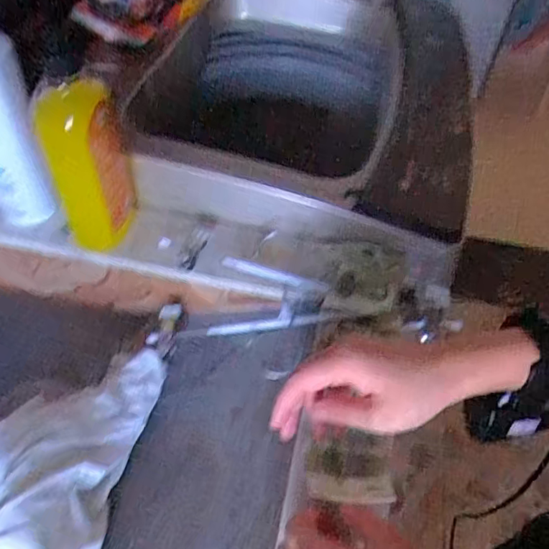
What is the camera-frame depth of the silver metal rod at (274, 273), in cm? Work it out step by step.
Opposite edges: (222, 260), (327, 290)
Real size across the line of sight ~ 10.7 cm
Size in the image = sqrt((327 - 222)**2 + (290 - 260)**2) = 109 px
Focal length ~ 520 px
Depth = focal length * real size / size in the image = 520 * 10.7 / 109 = 51.0 cm
